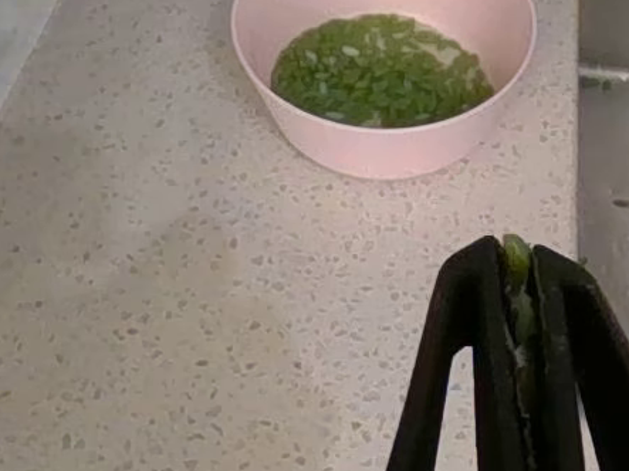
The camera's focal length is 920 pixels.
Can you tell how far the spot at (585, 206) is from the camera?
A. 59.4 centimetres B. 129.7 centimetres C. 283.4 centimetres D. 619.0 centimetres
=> A
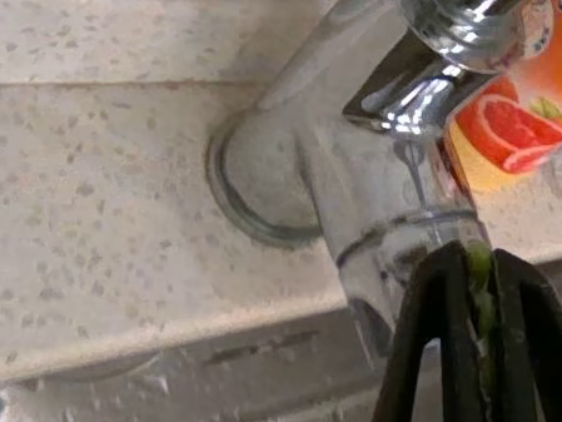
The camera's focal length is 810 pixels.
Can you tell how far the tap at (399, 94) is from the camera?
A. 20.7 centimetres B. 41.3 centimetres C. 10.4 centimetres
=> A
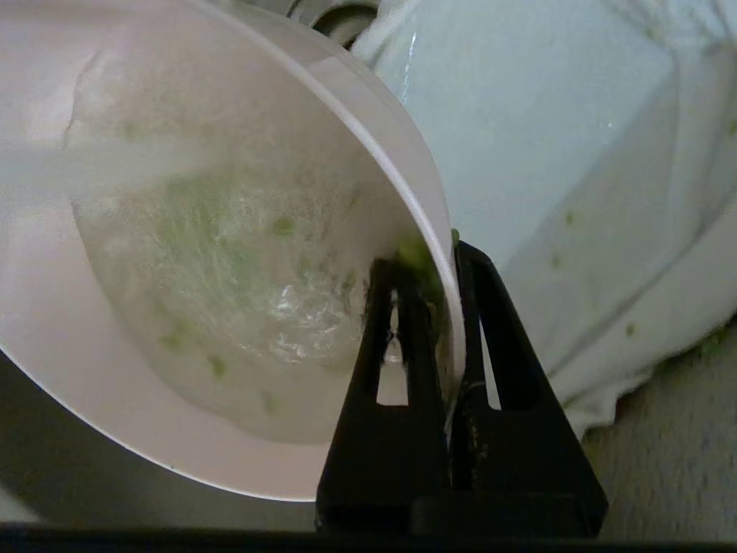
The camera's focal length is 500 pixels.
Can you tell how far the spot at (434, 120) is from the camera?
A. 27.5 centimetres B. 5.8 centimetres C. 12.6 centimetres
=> A
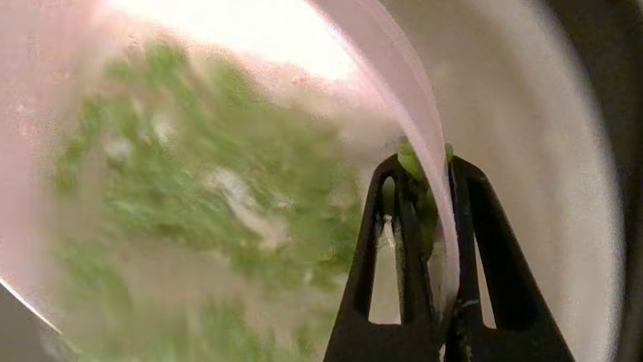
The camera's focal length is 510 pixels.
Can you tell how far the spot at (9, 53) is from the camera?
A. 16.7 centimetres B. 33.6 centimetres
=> A
